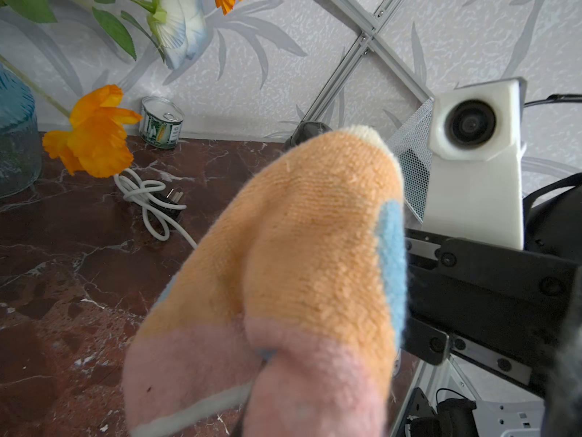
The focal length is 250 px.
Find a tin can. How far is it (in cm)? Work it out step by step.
Location: (160, 122)
Endpoints: (158, 147), (163, 97)
Size in pixels = √((163 − 158)² + (147 − 97)²) = 50 px
Actual size ≈ 9.8 cm
Depth = focal length × actual size / size in pixels = 250 × 9.8 / 50 = 49.0 cm
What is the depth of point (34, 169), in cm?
33.2
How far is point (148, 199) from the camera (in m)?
0.41
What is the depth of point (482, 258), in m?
0.12
